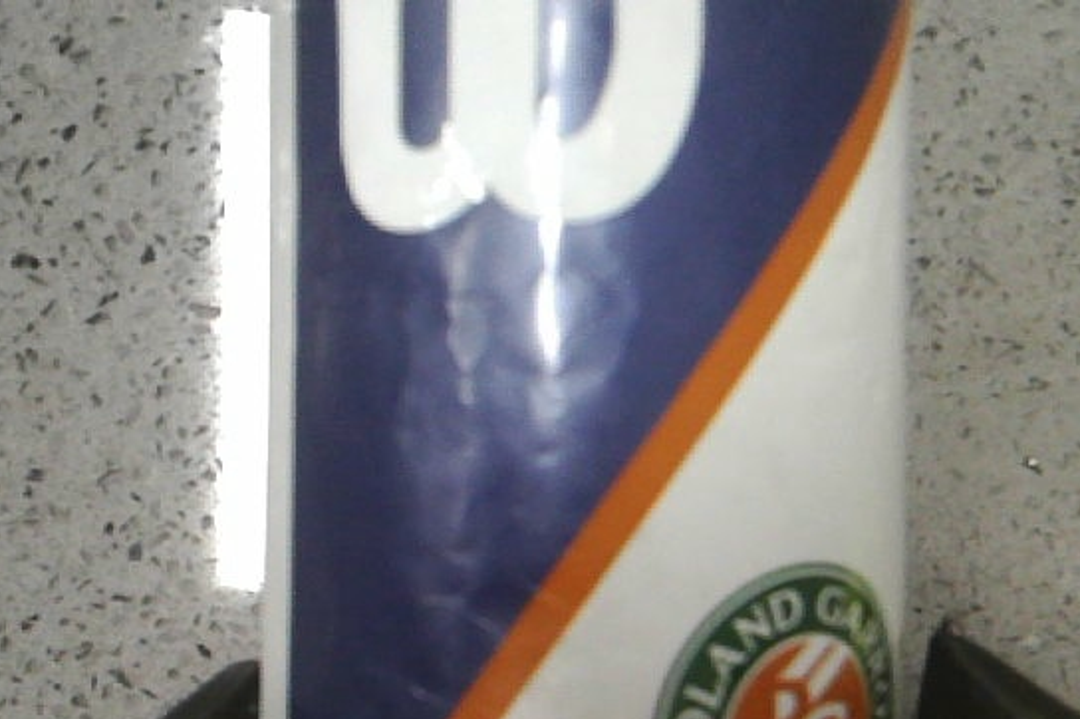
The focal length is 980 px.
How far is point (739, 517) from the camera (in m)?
0.078
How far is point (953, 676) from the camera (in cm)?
10.4
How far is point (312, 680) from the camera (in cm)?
8.1
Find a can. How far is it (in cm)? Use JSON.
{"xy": [584, 580], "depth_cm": 7.6}
